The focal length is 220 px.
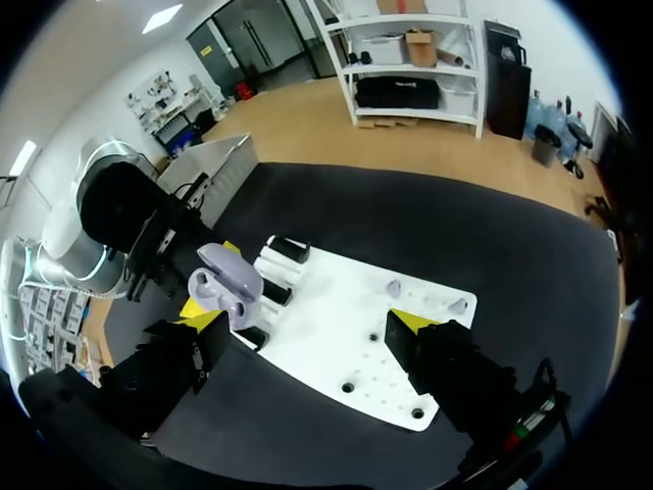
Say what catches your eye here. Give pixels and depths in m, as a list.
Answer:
- case (231,281): 0.127 m

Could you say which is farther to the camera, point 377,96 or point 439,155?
point 377,96

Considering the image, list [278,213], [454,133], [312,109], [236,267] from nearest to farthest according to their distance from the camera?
[236,267] → [278,213] → [454,133] → [312,109]

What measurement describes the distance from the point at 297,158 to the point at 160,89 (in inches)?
142.75

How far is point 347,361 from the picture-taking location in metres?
0.201

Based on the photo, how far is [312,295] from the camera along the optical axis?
25.7 centimetres

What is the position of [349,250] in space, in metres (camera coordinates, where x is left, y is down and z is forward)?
(-0.047, 0.017, 0.284)

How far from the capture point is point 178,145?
3.040 meters

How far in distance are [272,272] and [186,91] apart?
16.169 feet

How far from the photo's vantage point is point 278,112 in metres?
2.627

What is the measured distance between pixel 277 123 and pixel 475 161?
7.355ft

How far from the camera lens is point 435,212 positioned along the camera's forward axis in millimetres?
267

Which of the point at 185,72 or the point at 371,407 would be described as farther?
the point at 185,72

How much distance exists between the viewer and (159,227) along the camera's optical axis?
0.504 feet

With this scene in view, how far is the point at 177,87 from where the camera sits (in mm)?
2898

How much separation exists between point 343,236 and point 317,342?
0.146 meters

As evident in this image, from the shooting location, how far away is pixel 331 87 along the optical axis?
8.617ft

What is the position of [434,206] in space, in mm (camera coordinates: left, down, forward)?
(-171, -44, 272)
